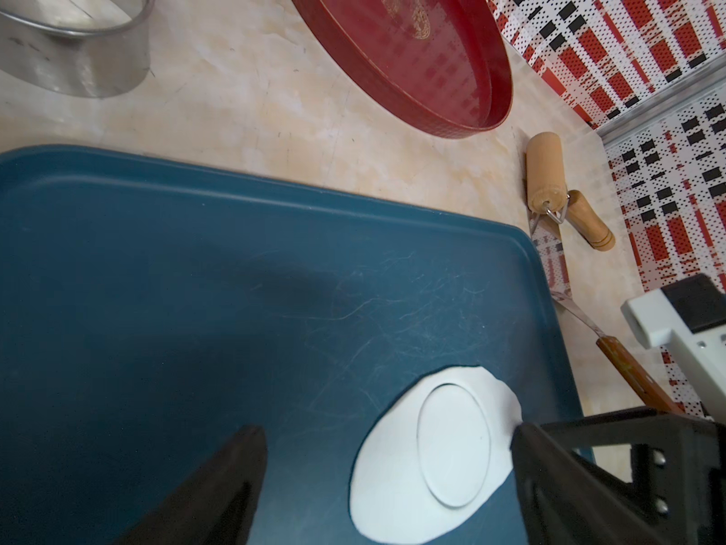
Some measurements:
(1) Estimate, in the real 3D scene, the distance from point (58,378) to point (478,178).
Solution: 32.1 centimetres
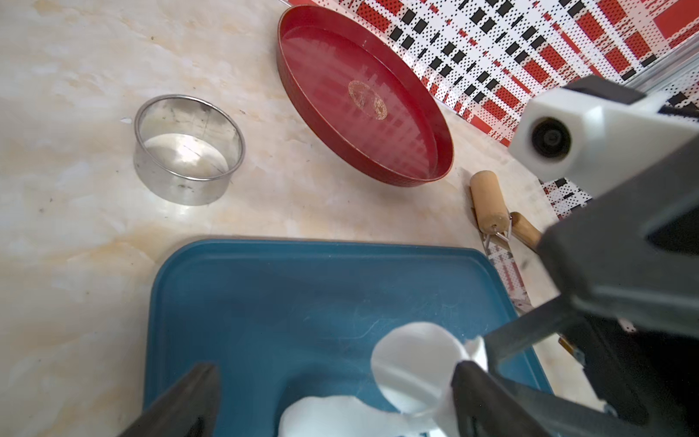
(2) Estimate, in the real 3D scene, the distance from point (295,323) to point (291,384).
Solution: 3.6 centimetres
